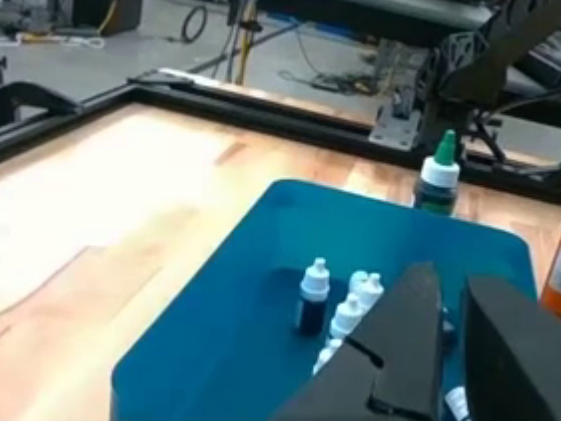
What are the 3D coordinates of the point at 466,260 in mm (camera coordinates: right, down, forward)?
(148, 40, 502)

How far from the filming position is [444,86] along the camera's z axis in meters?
0.724

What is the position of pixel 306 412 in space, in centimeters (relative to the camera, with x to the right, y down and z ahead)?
(0.3, 1.8, 6.0)

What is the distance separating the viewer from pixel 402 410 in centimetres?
5.9

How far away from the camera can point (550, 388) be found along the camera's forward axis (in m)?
0.062

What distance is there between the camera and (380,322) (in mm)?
79

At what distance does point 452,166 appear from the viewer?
576mm

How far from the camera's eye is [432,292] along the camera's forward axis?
0.299 feet

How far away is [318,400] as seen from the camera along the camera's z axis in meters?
0.062

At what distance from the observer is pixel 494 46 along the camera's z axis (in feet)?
1.985

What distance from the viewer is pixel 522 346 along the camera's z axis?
0.233 feet
